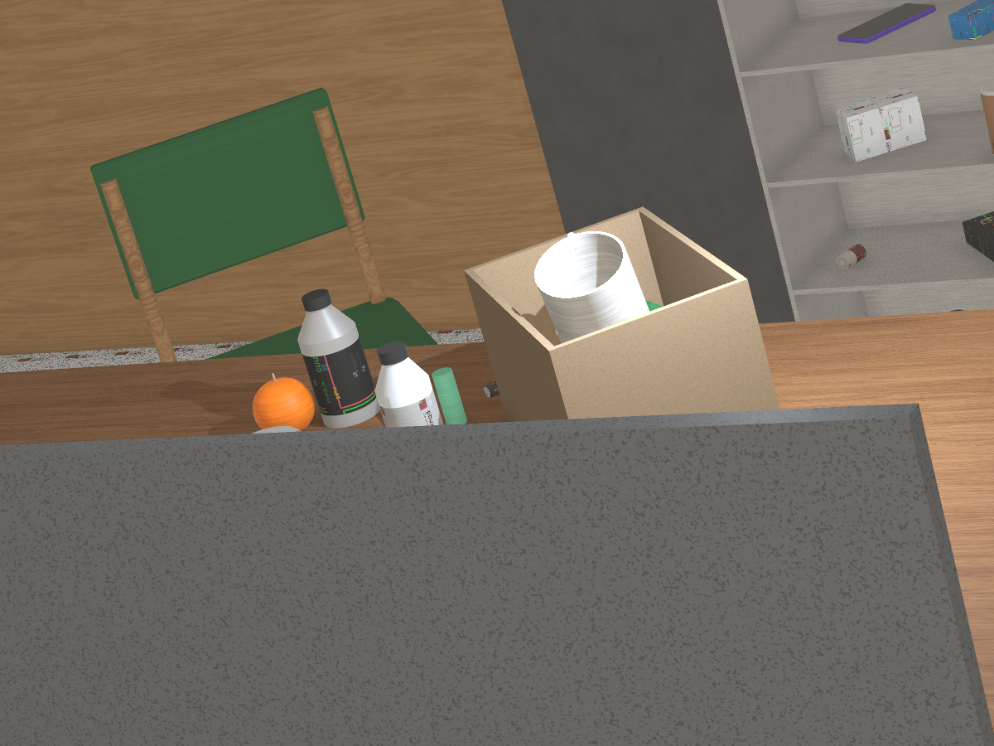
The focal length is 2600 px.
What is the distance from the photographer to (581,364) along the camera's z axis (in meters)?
2.40

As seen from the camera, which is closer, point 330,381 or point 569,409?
point 569,409

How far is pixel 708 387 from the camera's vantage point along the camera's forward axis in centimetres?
244.3

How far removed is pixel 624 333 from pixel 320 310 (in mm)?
499

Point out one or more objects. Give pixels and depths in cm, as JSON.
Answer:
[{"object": "bottle", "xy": [335, 363], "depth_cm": 279.8}, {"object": "mug", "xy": [588, 284], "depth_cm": 254.2}]

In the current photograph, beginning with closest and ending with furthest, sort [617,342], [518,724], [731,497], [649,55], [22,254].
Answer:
[731,497]
[518,724]
[617,342]
[649,55]
[22,254]

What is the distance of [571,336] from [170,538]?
2.056 ft

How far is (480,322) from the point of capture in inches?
105.25

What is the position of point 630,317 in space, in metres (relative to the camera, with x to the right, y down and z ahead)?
(0.127, -0.052, 2.475)

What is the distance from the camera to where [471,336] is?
5.63m

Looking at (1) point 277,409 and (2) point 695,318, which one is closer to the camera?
(2) point 695,318

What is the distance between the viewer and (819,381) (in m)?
2.59

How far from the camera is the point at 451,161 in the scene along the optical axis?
5497 mm

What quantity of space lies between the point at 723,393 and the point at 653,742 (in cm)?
66.3

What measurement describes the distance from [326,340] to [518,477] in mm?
1025

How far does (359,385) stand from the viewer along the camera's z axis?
281.5cm

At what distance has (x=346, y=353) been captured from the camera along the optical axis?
2.80 m

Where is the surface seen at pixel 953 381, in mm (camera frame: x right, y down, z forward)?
(440, 8, 2507)
